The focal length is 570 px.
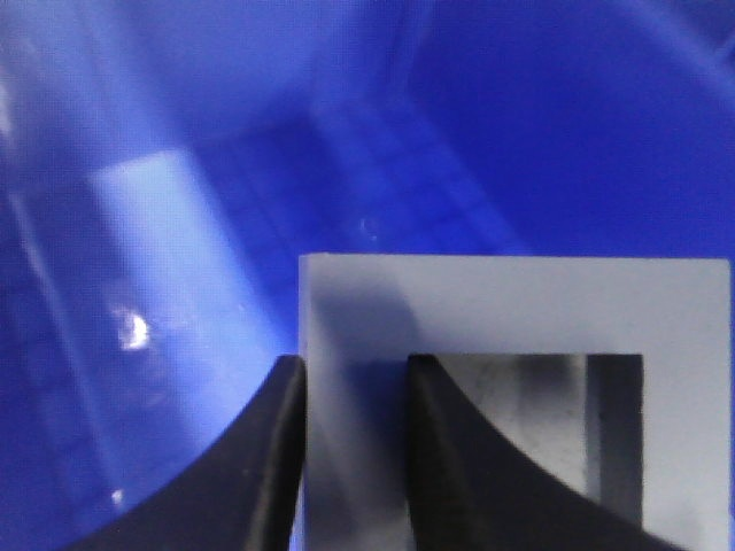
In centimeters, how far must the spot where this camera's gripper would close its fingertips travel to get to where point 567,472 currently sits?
5.4

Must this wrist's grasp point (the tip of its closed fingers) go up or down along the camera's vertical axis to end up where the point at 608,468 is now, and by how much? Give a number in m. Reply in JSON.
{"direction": "down", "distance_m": 0.019}

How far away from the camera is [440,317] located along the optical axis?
0.371 feet

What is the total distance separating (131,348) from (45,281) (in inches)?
2.46

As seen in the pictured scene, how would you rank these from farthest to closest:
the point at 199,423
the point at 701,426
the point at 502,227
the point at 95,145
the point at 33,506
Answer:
the point at 502,227, the point at 95,145, the point at 199,423, the point at 33,506, the point at 701,426

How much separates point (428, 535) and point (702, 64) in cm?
25.9

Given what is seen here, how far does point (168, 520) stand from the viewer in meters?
0.064

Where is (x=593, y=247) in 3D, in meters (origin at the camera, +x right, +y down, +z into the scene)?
(0.145, -0.002, 0.344)

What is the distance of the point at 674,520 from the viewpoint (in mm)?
120

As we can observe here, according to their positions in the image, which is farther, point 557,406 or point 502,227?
point 502,227

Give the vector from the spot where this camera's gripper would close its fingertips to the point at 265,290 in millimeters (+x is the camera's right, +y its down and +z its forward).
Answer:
(-53, -5, 225)

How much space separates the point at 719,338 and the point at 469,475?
0.275 feet

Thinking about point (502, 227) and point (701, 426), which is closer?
point (701, 426)

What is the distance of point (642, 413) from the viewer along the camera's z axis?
12.1 cm

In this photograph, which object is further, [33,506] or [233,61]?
[233,61]

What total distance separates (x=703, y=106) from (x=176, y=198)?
11.59 inches

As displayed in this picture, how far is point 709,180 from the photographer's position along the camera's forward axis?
0.271 m

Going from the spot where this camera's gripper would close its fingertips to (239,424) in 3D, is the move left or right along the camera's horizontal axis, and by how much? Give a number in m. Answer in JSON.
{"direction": "left", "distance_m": 0.018}

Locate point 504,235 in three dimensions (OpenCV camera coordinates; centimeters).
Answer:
(10.7, -1.0, 39.9)

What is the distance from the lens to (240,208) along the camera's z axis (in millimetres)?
371

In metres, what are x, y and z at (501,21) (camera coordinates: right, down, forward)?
(0.089, -0.138, 0.342)

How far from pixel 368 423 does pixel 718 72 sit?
0.822 ft

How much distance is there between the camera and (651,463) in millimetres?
120

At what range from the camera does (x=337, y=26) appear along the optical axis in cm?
36.4

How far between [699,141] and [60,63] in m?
0.314

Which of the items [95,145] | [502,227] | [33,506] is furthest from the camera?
[502,227]

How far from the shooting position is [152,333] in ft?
1.046
